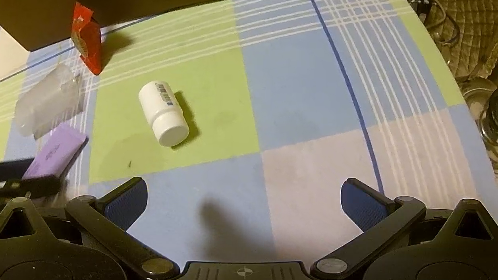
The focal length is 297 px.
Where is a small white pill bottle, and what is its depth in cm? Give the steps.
Position in the image: (162, 113)
Endpoints: (147, 121), (179, 105)
Span in pixels = √((179 − 147)² + (121 − 105)²) = 36 px
Physical span ≈ 2.7 cm
Depth = focal length × physical span ÷ span in pixels = 297 × 2.7 ÷ 36 = 22.3 cm
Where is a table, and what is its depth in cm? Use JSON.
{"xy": [284, 89], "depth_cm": 22.7}
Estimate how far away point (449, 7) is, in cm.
60.3
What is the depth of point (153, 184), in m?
0.211
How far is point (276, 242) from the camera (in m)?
0.176
